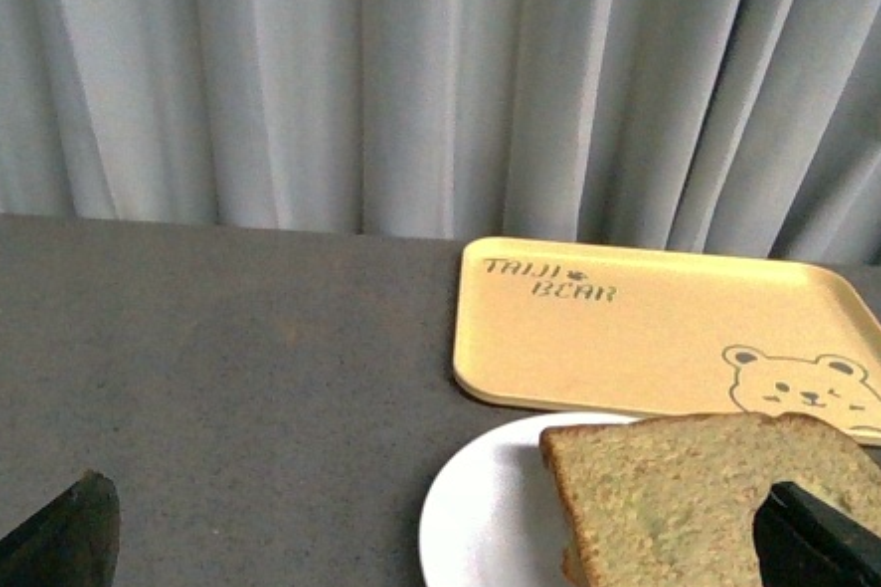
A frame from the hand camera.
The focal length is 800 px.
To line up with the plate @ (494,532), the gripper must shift right.
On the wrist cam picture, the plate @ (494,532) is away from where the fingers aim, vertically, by 21.5 cm down.
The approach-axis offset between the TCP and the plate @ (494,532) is 21.8 cm.
